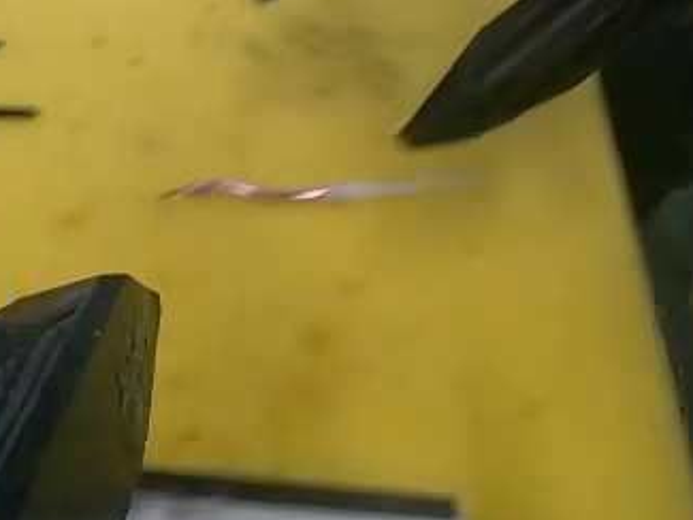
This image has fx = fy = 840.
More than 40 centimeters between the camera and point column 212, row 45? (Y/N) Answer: N
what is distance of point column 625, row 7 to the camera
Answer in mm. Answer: 194 millimeters
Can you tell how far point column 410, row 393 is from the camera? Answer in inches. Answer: 7.5 inches
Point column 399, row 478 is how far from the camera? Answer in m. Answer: 0.174 meters
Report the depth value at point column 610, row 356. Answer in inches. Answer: 7.9 inches
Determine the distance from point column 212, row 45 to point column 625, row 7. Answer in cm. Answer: 15.1 centimeters
